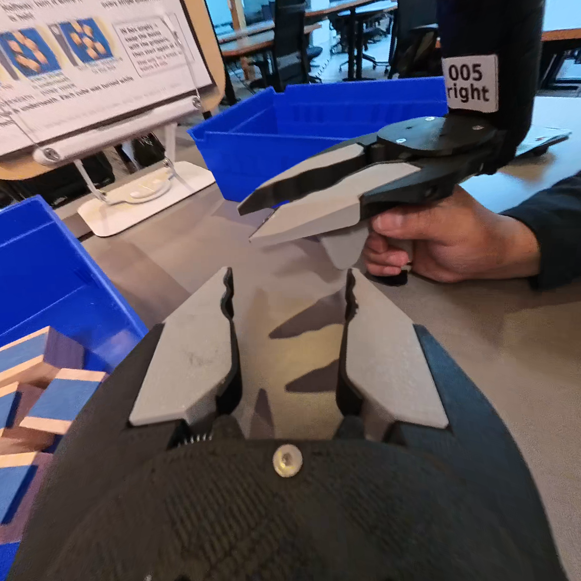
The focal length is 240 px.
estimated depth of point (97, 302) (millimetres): 279
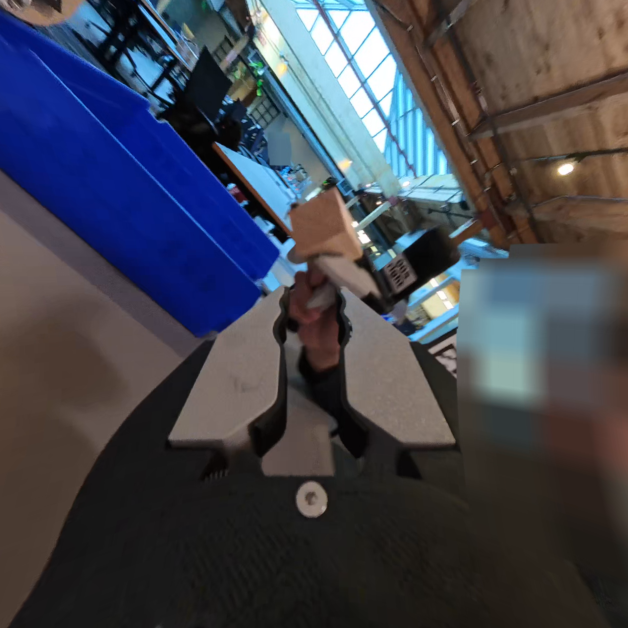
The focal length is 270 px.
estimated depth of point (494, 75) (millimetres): 3094
